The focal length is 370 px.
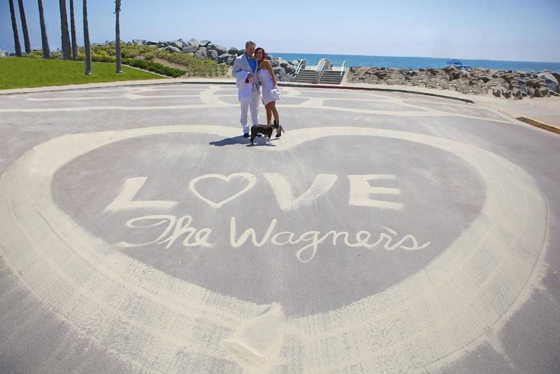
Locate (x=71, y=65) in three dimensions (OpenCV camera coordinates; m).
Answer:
(-13.09, -7.60, 23.23)

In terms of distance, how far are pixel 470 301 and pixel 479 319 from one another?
0.25 m

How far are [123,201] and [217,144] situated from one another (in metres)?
3.06

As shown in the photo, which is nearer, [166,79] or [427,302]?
[427,302]

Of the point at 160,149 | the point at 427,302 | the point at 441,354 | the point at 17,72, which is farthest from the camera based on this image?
the point at 17,72

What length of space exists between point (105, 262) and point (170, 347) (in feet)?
4.80

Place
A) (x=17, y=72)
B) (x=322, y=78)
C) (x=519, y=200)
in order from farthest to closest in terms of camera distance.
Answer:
(x=322, y=78) → (x=17, y=72) → (x=519, y=200)

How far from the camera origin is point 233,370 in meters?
2.59

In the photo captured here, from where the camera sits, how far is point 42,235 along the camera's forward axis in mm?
4258

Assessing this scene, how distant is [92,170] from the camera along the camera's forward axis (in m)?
6.23

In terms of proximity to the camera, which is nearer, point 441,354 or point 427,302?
point 441,354

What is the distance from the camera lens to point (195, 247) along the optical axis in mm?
4086

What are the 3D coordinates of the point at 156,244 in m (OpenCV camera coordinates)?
(-1.37, 0.64, 4.11)

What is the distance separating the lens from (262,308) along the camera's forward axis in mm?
3193

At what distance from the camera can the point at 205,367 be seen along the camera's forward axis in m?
2.61

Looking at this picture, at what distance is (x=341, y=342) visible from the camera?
289cm

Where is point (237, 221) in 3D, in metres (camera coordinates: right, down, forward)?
(-0.54, 0.44, 4.67)

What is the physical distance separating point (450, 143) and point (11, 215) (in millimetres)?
8443

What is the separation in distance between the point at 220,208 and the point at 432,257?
8.77 feet

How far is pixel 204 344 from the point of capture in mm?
2814

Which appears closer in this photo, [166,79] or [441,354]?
[441,354]

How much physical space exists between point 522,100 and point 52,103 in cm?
2036

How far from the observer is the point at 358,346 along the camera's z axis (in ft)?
9.36
